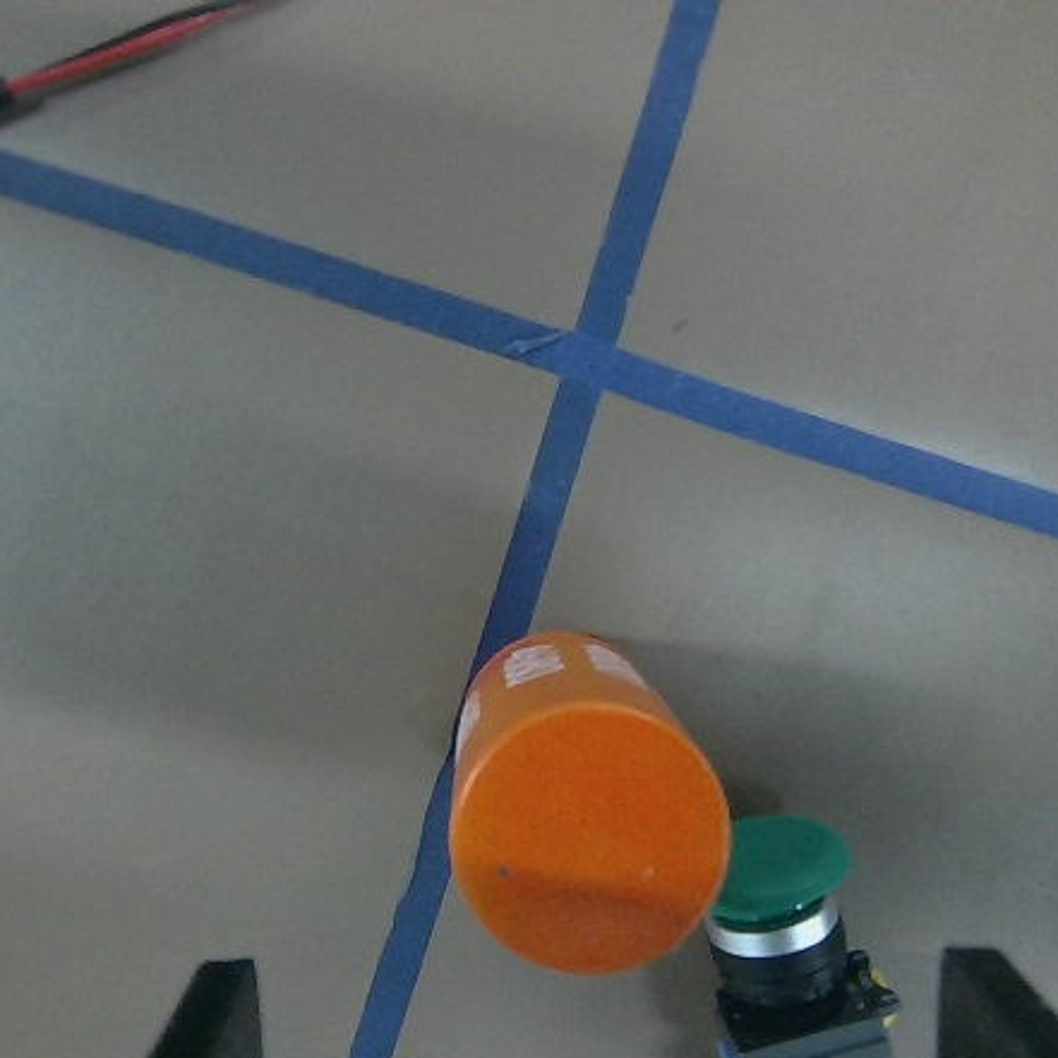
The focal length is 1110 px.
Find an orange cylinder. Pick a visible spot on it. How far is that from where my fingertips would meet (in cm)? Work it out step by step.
Where the fingertips would meet: at (589, 979), depth ≈ 16.0 cm
Orange cylinder: at (588, 821), depth ≈ 18.0 cm
Forward = object depth - fingertip depth = 18.0 - 16.0 = 2.0 cm
Right of the fingertips ≈ 0.1 cm
Down from the fingertips ≈ -1.8 cm
Distance = √(forward² + right² + down²) = √(2.0² + 0.1² + (-1.8)²) = 2.7 cm
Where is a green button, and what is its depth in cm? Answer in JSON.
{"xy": [792, 862], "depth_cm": 23.5}
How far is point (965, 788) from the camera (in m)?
0.264
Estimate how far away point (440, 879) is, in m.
0.264
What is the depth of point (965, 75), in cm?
24.9
